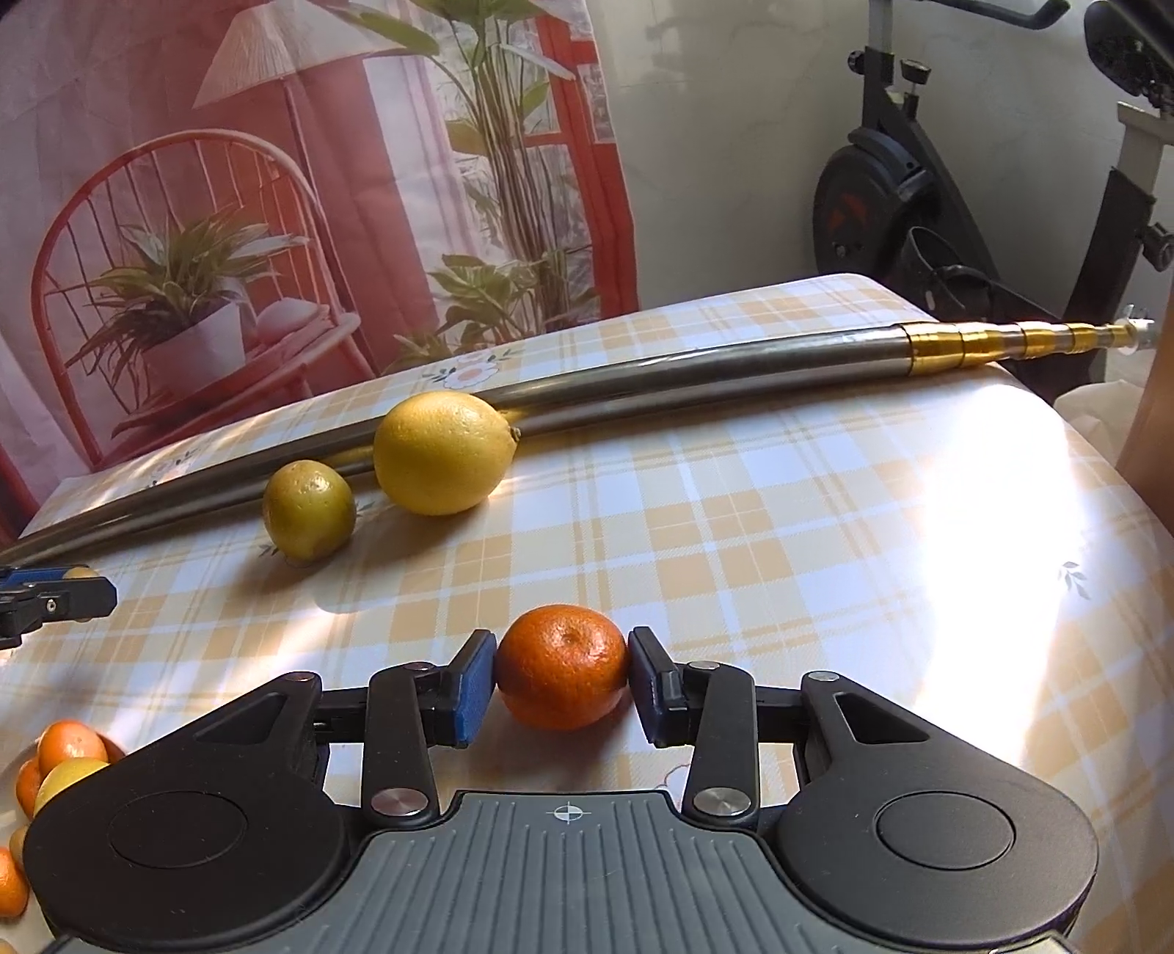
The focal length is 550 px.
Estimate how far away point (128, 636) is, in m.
0.23
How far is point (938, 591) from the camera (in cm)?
16.2
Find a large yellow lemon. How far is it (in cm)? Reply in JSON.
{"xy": [441, 451], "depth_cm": 22.0}
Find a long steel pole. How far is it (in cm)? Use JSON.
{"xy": [698, 378], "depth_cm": 25.8}
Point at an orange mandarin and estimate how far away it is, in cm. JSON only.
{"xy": [563, 672], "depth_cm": 13.0}
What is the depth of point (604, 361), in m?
0.34
